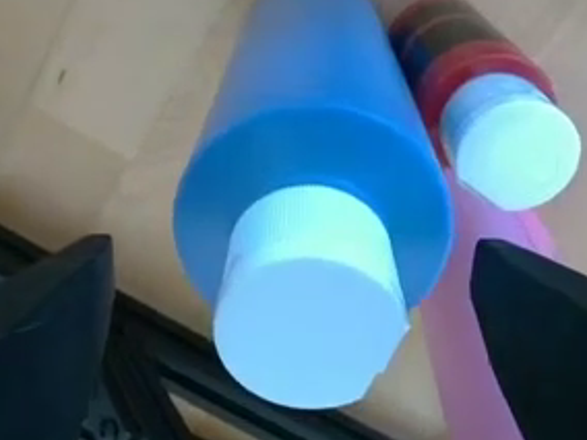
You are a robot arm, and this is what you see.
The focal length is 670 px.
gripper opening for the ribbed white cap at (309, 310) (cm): 2.7
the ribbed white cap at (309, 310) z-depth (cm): 9.6
